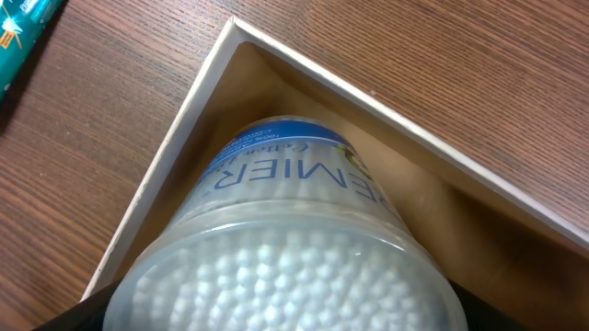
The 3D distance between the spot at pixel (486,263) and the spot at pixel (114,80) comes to 273 mm.
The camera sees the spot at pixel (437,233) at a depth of 191 mm.
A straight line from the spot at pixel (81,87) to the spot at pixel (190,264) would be 202 mm long.
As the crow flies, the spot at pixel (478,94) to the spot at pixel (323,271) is 168 mm.
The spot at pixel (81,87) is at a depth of 203 mm.
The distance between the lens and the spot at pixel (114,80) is 199 mm.
